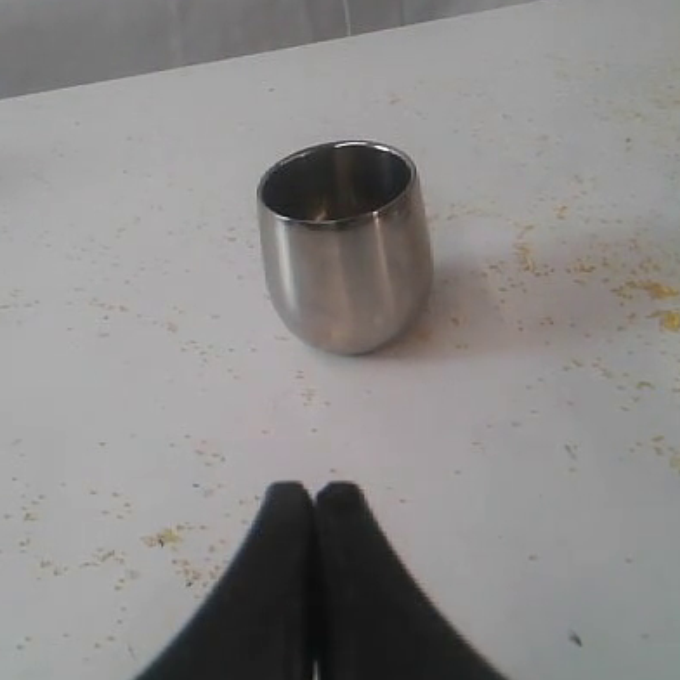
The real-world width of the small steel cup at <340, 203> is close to 6.8 cm.
